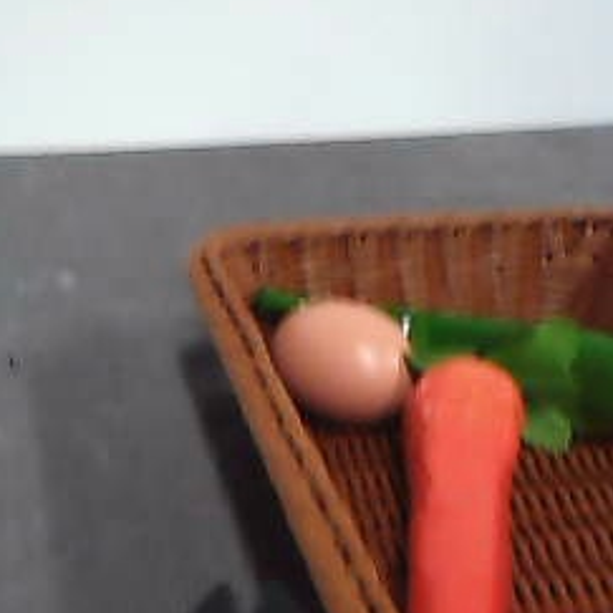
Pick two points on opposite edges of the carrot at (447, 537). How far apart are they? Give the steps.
Actual size ≈ 2.9 cm
Opposite edges: (409, 535), (510, 542)
Apparent size = √((510 − 409)² + (542 − 535)²) = 101 px
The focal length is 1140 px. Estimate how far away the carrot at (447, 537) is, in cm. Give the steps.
Distance = focal length × actual size / apparent size = 1140 × 2.9 / 101 = 32.7 cm
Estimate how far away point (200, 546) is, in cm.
37.6
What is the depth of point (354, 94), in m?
0.76
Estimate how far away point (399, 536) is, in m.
0.37
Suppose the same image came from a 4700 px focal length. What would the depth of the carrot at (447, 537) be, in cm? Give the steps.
Distance = focal length × actual size / apparent size = 4700 × 2.9 / 101 = 135.0 cm
